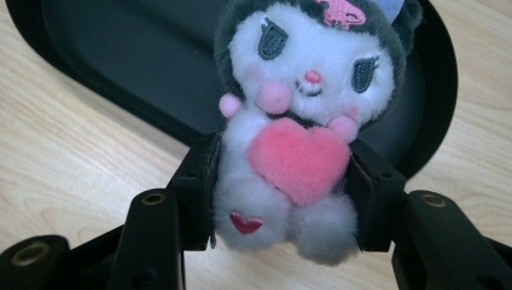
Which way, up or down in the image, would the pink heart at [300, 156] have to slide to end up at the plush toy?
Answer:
up
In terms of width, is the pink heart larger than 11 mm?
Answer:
yes
